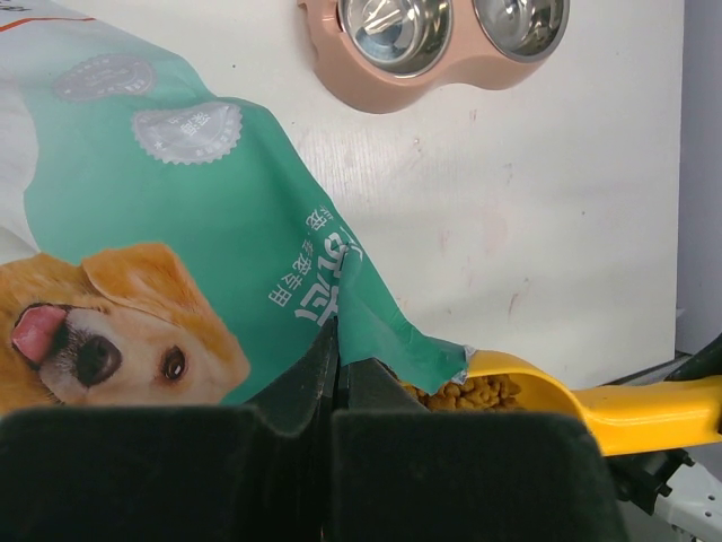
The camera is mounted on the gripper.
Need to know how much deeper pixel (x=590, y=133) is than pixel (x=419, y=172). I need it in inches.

~4.0 inches

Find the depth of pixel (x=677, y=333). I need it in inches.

~30.0 inches

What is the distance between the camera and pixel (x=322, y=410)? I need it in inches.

~3.1 inches

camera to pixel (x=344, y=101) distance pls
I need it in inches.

~17.4 inches

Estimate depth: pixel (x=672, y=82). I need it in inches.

~25.7 inches

